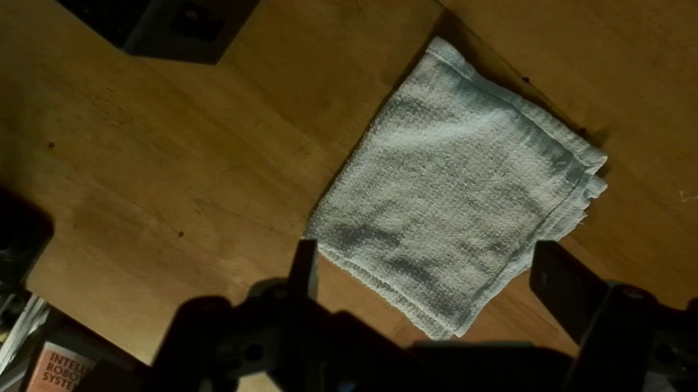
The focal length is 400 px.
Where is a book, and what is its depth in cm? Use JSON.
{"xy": [60, 367], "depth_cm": 79.0}
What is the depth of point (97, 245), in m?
0.39
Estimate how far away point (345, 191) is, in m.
0.36
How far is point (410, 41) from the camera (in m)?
0.33
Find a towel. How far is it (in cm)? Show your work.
Location: (452, 179)
Edge pixels: (382, 298), (528, 101)
Apparent size = √((528 − 382)² + (298 − 101)²) = 245 px
Physical size ≈ 22.1 cm
Depth = focal length × physical size ÷ apparent size = 400 × 22.1 ÷ 245 = 36.1 cm
